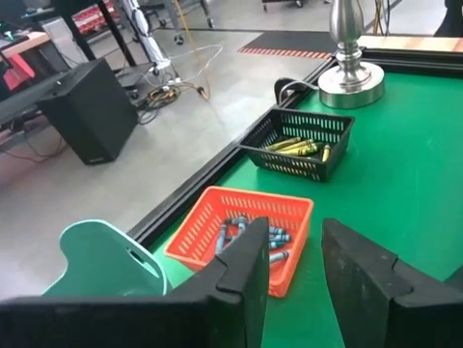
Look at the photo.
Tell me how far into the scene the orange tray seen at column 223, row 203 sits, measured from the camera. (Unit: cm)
43 cm.
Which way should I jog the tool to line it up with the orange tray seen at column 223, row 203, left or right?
Left.
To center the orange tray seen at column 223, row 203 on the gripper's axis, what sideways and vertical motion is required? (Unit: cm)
Left by 7 cm, down by 13 cm.
